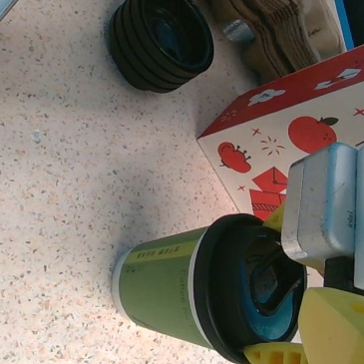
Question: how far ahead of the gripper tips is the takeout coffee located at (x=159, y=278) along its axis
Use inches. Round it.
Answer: The takeout coffee located at (x=159, y=278) is 5 in ahead.

